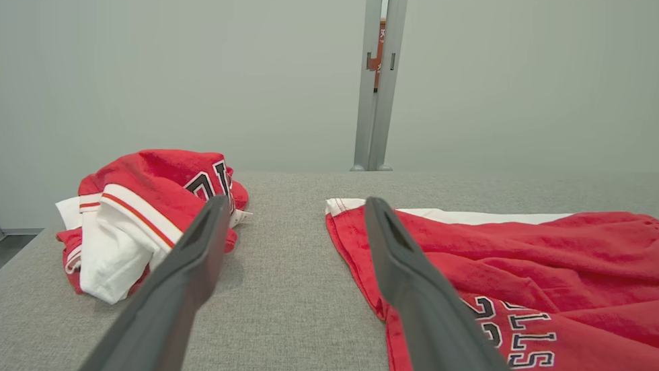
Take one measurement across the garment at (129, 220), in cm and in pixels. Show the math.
Physical span ≈ 16.2 cm
Endpoints: (63, 264), (224, 159)
Apparent span = √((224 − 63)² + (264 − 159)²) = 192 px
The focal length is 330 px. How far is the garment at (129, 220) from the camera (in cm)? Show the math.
Distance = focal length × physical span / apparent span = 330 × 16.2 / 192 = 27.8 cm
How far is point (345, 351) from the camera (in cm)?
22.6
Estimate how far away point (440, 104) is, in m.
0.743
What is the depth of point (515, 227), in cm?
31.1
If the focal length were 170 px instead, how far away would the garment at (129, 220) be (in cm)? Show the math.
Distance = focal length × physical span / apparent span = 170 × 16.2 / 192 = 14.3 cm
